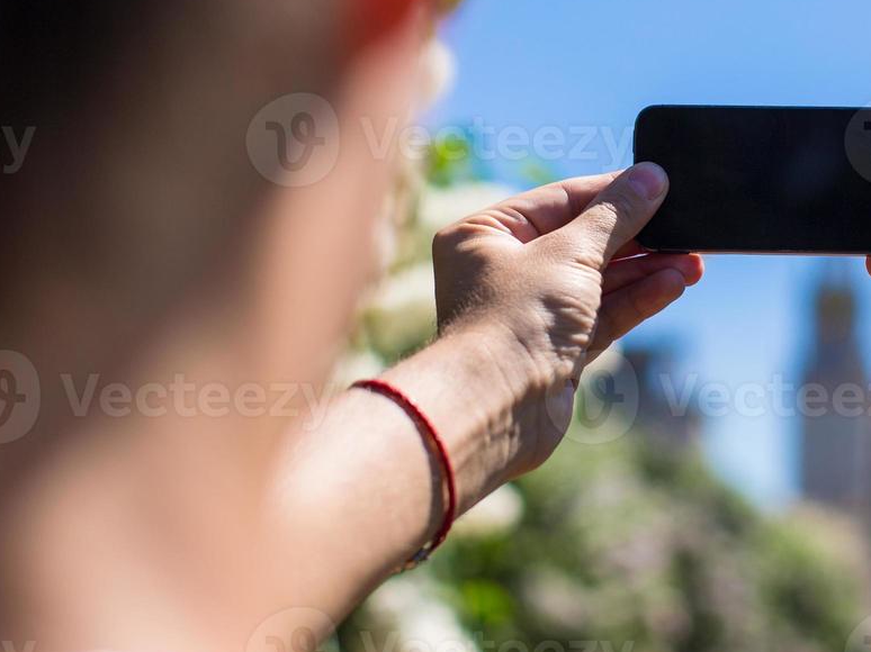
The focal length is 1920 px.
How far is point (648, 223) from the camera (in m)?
0.896
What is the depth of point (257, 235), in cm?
52.6
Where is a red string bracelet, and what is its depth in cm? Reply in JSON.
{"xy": [439, 455], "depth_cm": 78.2}
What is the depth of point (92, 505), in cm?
50.7
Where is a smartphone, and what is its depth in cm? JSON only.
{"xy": [790, 175], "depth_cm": 88.9}
